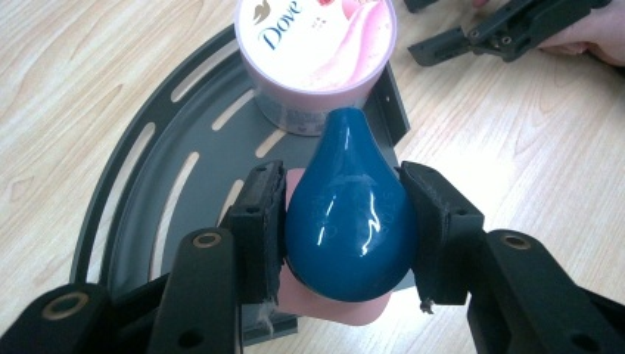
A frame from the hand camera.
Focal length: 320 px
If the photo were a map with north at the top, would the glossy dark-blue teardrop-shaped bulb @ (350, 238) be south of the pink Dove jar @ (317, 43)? Yes
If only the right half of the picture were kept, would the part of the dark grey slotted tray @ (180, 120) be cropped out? Yes
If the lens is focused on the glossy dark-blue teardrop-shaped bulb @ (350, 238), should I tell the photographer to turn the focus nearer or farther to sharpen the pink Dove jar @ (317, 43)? Farther
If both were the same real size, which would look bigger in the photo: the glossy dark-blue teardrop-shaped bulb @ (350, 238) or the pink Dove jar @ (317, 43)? The glossy dark-blue teardrop-shaped bulb
